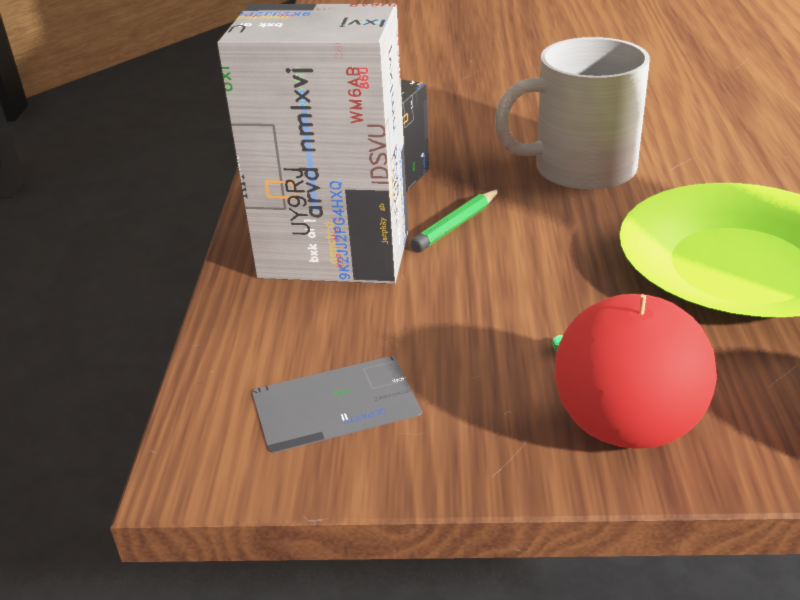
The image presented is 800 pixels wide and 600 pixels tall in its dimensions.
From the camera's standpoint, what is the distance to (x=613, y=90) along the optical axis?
65.6 centimetres

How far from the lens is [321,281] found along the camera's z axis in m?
0.619

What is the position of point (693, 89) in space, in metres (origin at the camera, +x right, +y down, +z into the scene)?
(0.266, -0.191, 0.839)

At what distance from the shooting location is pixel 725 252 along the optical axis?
616 mm

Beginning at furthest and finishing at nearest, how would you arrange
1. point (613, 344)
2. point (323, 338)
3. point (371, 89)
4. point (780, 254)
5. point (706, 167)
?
point (706, 167), point (780, 254), point (323, 338), point (371, 89), point (613, 344)

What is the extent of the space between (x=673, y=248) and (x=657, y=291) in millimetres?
47

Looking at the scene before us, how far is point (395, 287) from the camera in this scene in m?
0.609

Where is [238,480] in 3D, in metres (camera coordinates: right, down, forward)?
(-0.083, 0.093, 0.476)

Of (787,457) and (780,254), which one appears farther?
(780,254)

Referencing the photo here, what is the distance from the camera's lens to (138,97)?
272.6 centimetres

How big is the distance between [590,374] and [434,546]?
11.5 cm

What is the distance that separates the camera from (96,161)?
2.400 metres

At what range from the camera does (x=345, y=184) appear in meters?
0.572

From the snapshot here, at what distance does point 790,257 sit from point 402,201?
0.847ft

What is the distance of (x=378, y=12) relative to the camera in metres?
0.555

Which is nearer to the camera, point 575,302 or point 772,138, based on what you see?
point 575,302

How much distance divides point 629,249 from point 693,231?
7.0 centimetres
